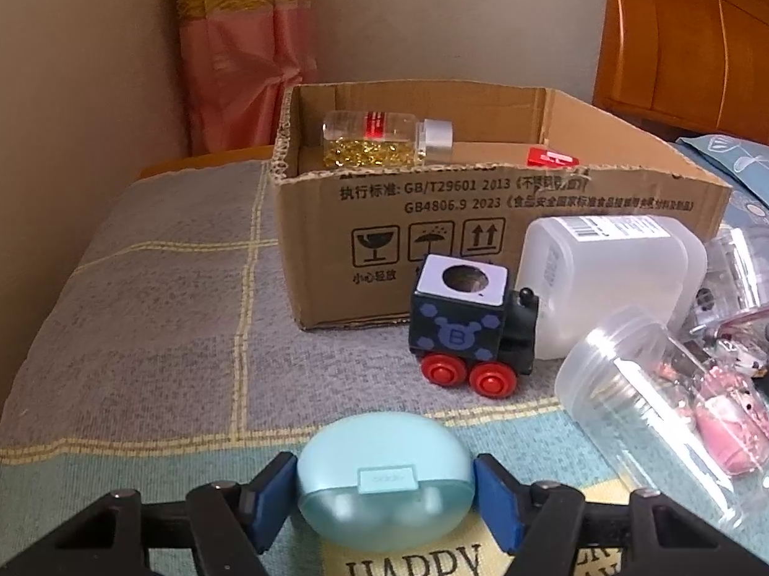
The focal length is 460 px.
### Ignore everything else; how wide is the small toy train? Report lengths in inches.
1.9 inches

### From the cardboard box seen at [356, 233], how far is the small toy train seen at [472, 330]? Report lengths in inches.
2.4 inches

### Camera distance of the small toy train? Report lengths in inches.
6.6 inches

